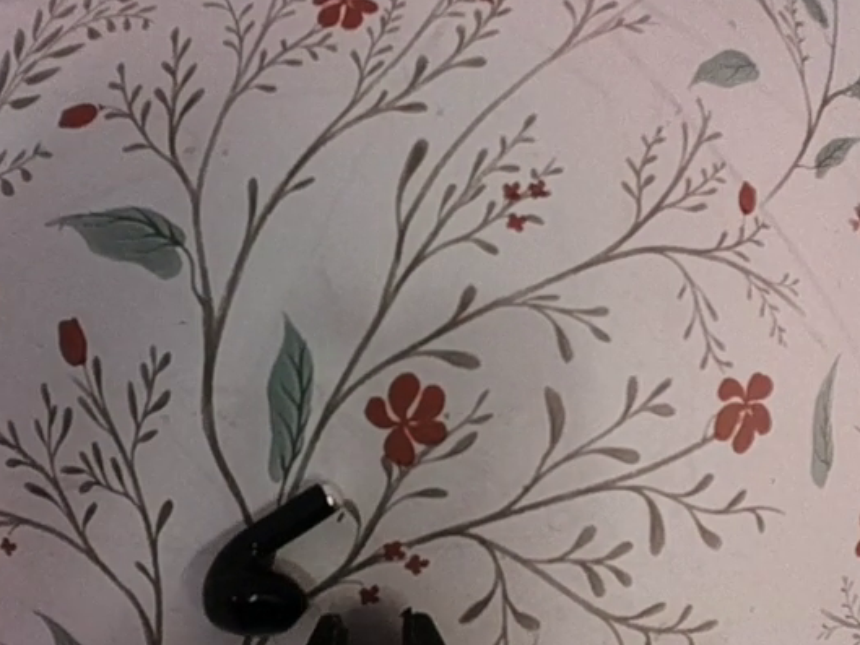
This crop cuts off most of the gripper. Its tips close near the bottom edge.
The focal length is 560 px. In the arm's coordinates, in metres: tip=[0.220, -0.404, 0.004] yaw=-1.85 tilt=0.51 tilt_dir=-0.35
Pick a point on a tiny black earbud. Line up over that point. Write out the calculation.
Tiny black earbud: pixel (251, 598)
Going straight down, the gripper lands at: (375, 629)
Error right in the picture ≈ -0.022 m
Error up in the picture ≈ 0.008 m
Picture right, in the arm's axes = (cos(yaw), sin(yaw)) = (cos(-1.85), sin(-1.85)) = (-0.276, -0.961)
Picture up, in the arm's axes = (-sin(yaw), cos(yaw)) = (0.961, -0.276)
Move = error right × picture right + error up × picture up = -0.022 × (-0.276, -0.961) + 0.008 × (0.961, -0.276) = (0.014, 0.019) m
Goal = tip + move = (0.220, -0.404) + (0.014, 0.019) = (0.234, -0.385) m
Distance to move = √(0.014² + 0.019²) = 0.024 m
Lined up to begin with (within 0.02 m)? 0.024 ≥ 0.02, so no
